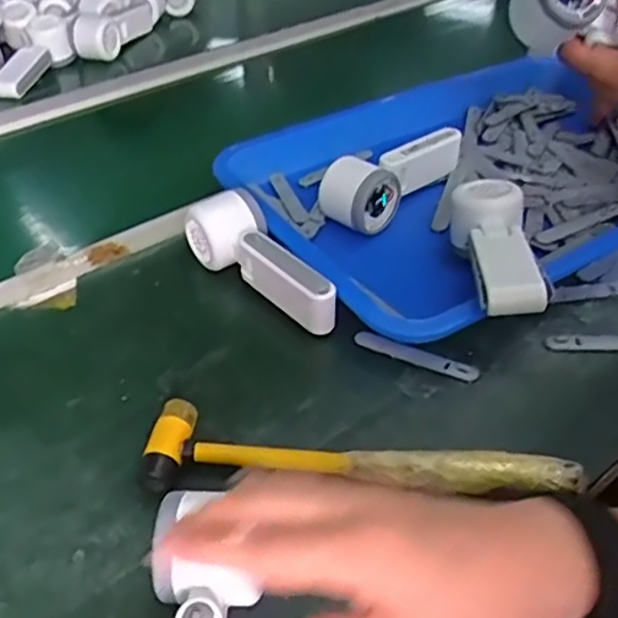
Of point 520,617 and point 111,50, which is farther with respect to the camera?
point 111,50

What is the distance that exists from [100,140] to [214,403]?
5.895 ft

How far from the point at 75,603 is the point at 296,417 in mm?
185

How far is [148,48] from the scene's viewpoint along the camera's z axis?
1140 mm

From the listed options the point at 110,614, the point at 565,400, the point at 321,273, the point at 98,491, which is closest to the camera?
the point at 110,614

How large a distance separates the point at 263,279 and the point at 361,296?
0.084 m

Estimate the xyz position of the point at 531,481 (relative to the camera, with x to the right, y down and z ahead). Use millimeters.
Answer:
(133, 103, 407)

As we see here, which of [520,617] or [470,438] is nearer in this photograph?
[520,617]

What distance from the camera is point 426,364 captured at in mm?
509

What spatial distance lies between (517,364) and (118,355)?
0.990 ft

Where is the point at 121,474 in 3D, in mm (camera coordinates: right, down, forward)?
(-122, 108, 440)

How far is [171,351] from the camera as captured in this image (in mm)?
533

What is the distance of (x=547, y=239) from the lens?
60.7 centimetres

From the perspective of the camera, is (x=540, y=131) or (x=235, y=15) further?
(x=235, y=15)

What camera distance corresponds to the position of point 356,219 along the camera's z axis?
24.31 inches

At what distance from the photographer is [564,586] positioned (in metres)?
0.261

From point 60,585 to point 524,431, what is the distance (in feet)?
1.019

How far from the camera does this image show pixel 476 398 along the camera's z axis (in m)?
0.484

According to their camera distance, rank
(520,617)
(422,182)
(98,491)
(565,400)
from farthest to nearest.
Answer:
(422,182), (565,400), (98,491), (520,617)

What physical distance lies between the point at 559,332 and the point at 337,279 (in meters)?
0.174

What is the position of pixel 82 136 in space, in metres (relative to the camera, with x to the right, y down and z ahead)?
(-0.689, -0.523, 2.107)

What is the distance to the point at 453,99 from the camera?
2.912 feet

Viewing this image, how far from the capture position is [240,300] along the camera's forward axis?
0.582m
